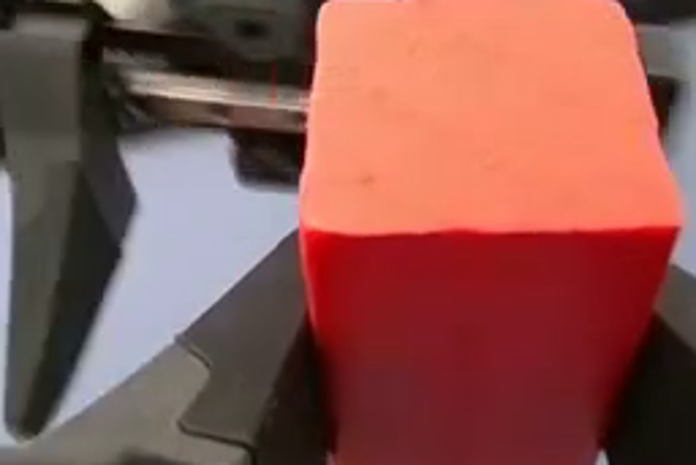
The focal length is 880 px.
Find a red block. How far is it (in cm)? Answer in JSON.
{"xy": [488, 254], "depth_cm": 7.1}
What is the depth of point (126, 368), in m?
0.418
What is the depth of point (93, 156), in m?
0.192
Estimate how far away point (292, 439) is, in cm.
7.6
